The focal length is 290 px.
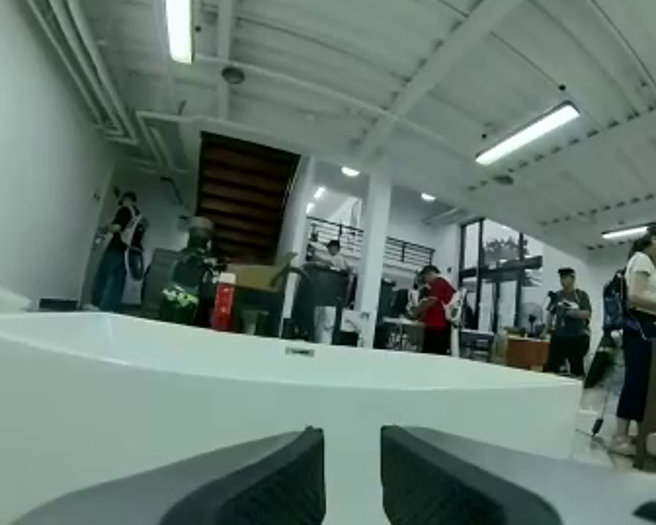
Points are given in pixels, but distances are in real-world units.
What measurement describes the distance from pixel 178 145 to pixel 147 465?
13.813 feet

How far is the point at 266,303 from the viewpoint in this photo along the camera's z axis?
2.605 metres

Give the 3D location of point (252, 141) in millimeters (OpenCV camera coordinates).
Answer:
(-897, -1451, 3387)

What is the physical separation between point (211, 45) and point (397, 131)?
209.5cm

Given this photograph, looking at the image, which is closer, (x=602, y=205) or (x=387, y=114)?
(x=387, y=114)

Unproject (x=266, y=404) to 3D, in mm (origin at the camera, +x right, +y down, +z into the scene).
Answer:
(-89, 200, 383)

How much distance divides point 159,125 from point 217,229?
1740mm

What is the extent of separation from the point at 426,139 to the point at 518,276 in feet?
12.695

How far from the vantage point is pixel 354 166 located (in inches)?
140.62

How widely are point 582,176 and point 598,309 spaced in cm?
323.1

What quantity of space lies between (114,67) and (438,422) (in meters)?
3.902

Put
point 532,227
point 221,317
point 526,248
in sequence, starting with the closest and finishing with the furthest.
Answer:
point 221,317 < point 532,227 < point 526,248

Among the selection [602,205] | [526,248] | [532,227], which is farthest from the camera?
[526,248]

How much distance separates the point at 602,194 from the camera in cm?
315.2

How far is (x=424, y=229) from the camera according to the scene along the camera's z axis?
19.273ft

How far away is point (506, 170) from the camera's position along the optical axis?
11.202 ft

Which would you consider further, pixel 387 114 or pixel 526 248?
pixel 526 248

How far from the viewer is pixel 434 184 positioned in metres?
3.924

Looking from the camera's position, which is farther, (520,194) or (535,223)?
(535,223)

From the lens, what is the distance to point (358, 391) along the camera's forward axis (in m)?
0.427

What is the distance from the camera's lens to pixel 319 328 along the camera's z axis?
9.235 ft

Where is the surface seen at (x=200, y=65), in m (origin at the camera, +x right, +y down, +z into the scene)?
(-1.245, -1.929, 2.507)

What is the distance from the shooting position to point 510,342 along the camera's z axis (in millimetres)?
4062
